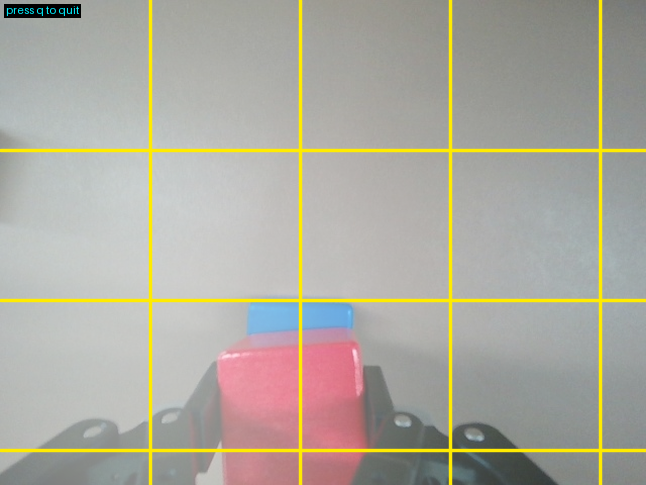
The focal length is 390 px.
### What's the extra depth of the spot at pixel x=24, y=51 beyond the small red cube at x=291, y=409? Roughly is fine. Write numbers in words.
ninety-four millimetres

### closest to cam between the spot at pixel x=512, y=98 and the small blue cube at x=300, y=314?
the small blue cube at x=300, y=314

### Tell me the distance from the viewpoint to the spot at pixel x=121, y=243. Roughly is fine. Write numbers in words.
two hundred twenty-nine millimetres

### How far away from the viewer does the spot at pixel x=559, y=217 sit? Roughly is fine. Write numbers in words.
two hundred forty millimetres

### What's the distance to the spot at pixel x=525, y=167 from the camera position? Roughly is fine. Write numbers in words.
two hundred forty-one millimetres

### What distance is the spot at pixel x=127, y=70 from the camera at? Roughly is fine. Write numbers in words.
two hundred thirty-six millimetres

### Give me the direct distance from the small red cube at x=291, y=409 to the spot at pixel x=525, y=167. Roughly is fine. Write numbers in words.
two hundred millimetres

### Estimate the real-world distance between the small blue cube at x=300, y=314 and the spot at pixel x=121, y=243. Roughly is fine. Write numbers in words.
one hundred twenty-one millimetres

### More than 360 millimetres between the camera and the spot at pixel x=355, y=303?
no

